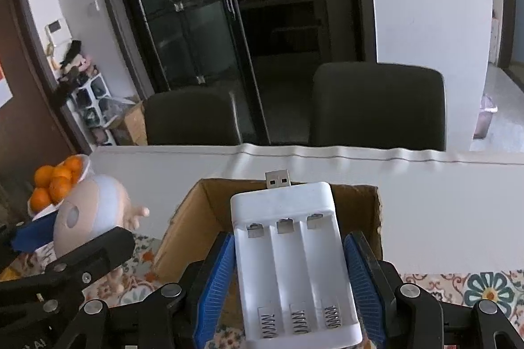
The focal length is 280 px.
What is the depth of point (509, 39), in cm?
225.4
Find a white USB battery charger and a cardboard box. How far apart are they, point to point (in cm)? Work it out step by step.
White USB battery charger: pixel (294, 284), depth ≈ 10.2 cm
Cardboard box: pixel (202, 213), depth ≈ 36.8 cm
Difference across the image ≈ 12.5 cm
Depth difference = 36.8 - 10.2 = 26.6 cm
Straight-line distance = √(difference across the image² + depth difference²) = √(12.5² + 26.6²) = 29.4 cm
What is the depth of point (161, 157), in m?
0.71
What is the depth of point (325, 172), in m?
0.56
